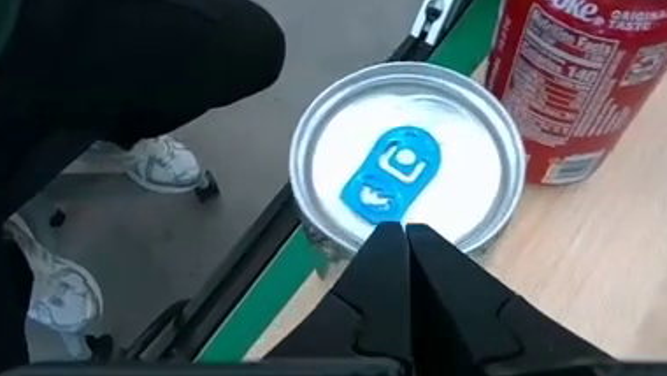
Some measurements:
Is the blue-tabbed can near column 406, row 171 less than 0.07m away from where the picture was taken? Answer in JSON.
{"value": false}
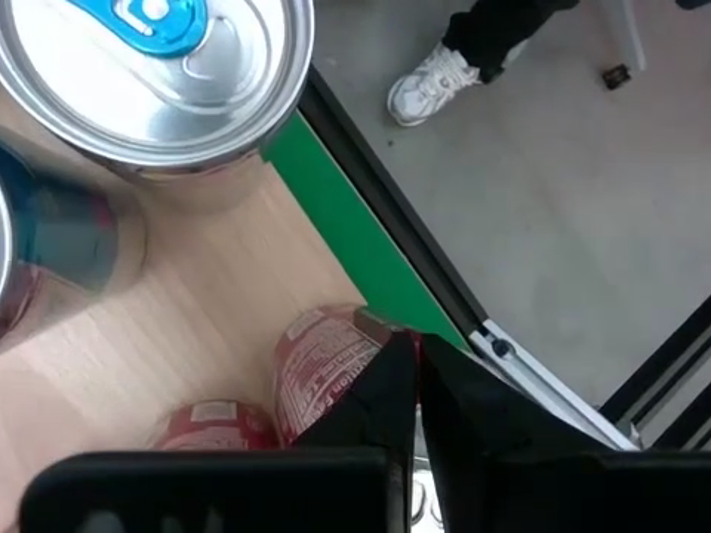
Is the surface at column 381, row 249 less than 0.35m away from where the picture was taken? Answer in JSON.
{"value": true}
